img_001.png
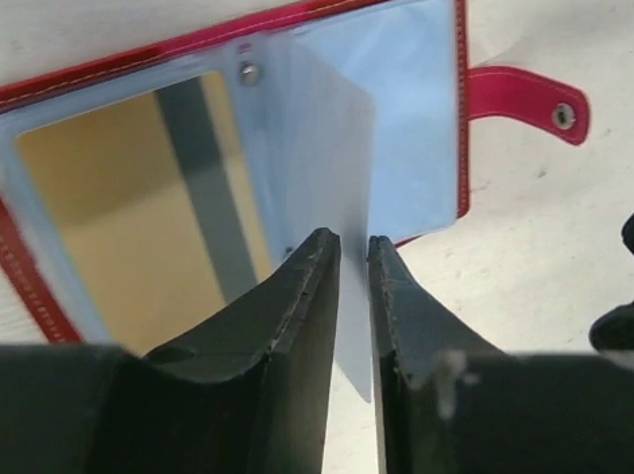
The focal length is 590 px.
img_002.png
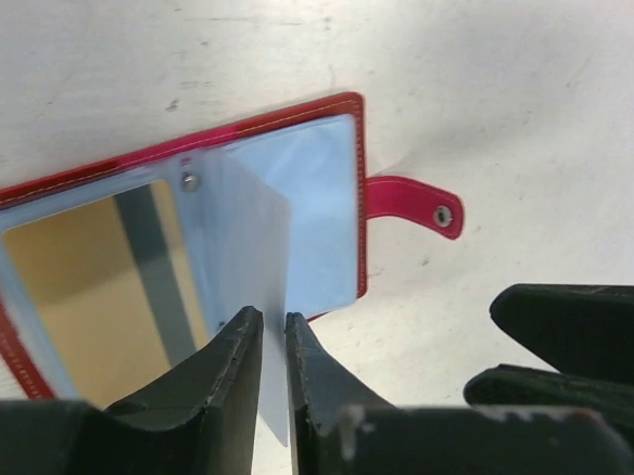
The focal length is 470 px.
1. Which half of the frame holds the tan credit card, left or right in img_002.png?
Left
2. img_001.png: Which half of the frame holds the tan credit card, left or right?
Left
